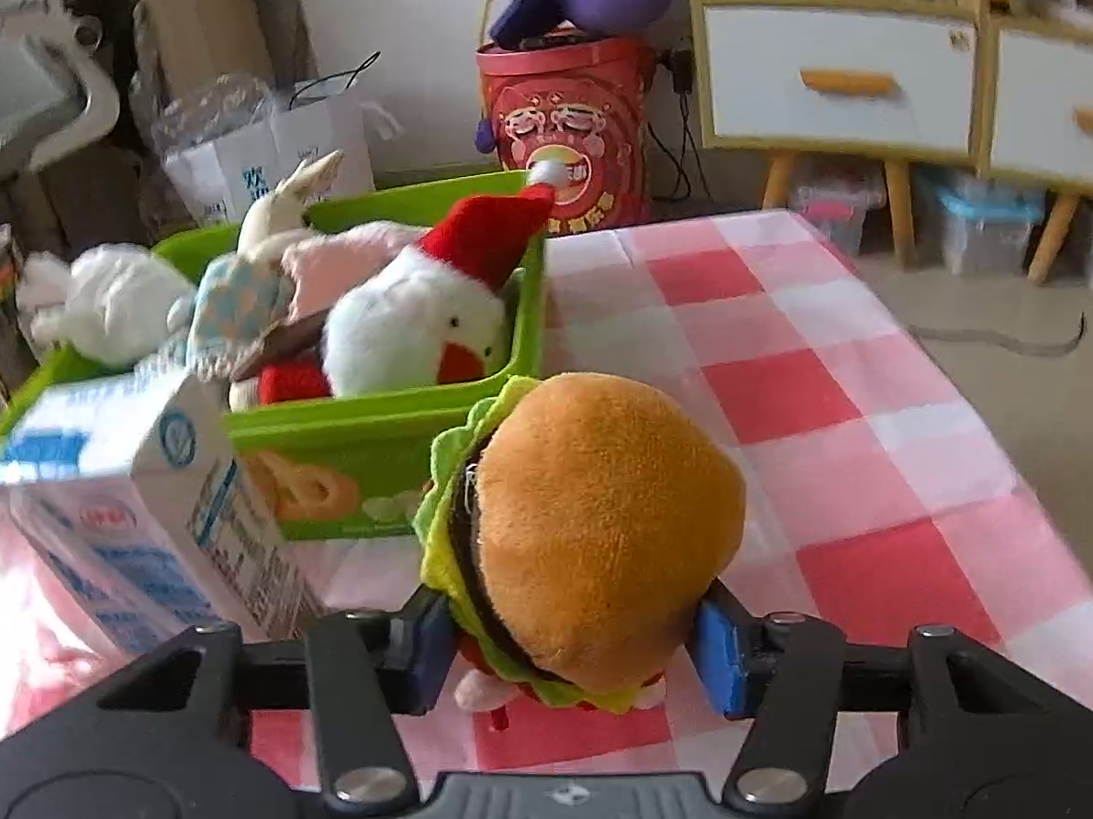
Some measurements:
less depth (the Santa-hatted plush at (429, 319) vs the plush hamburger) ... The plush hamburger.
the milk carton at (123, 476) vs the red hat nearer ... The milk carton.
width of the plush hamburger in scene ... 5.8 cm.
